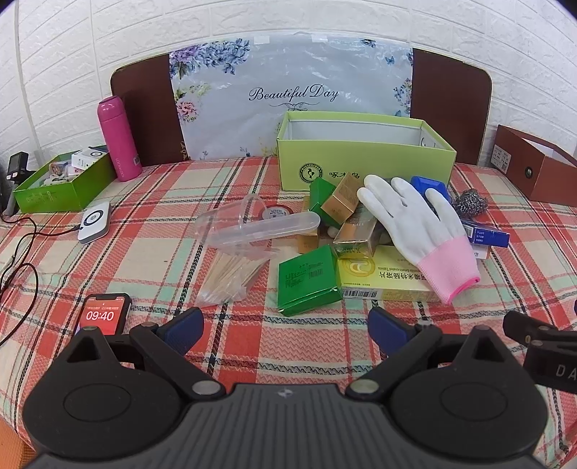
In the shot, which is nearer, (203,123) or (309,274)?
(309,274)

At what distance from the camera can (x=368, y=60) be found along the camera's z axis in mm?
405

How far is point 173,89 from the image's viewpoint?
17.70 inches

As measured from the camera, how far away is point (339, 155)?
1.205ft

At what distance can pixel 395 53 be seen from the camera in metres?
0.39

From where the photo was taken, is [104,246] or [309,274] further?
[104,246]

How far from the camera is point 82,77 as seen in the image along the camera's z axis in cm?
42.3

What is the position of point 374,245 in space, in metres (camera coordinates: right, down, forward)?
(0.093, 0.001, 0.266)

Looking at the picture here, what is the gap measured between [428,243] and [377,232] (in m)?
0.06

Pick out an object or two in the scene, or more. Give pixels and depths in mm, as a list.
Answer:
- phone (102, 315): 244 mm
- open light-green box (364, 159): 365 mm
- dark green packet (310, 279): 250 mm
- yellow medicine box (392, 279): 256 mm
- white charger (95, 222): 367 mm
- pink bottle (119, 139): 465 mm

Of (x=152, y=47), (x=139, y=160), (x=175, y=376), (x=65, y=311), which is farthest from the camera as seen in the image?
(x=139, y=160)

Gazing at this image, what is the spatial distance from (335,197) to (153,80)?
471 millimetres

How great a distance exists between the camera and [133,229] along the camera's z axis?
36.9cm

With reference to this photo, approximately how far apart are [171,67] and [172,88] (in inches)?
1.85

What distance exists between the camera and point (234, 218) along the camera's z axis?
0.38 meters

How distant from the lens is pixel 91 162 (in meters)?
0.48

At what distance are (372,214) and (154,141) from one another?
20.16 inches

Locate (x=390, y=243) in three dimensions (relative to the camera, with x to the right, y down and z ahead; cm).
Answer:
(12.2, 0.0, 29.2)
